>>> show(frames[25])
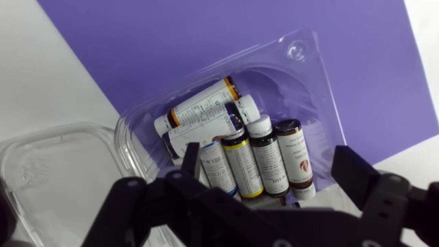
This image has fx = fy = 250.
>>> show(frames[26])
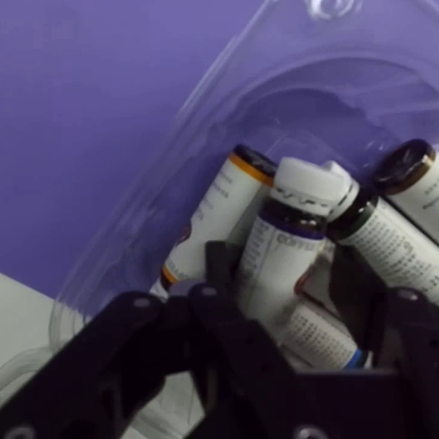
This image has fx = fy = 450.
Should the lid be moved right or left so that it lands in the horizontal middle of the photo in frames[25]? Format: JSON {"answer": "right"}
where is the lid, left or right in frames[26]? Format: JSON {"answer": "right"}
